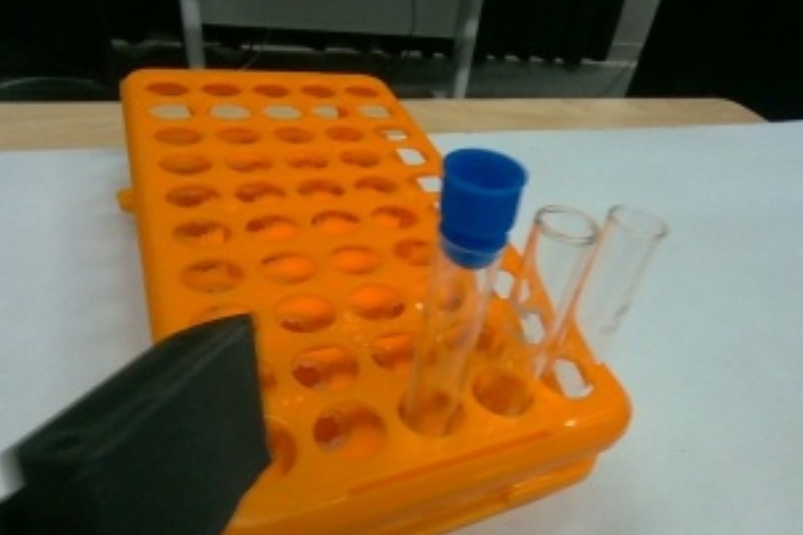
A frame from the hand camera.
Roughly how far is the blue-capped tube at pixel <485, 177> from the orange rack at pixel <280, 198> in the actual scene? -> 136mm
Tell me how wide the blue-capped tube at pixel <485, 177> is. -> 14mm
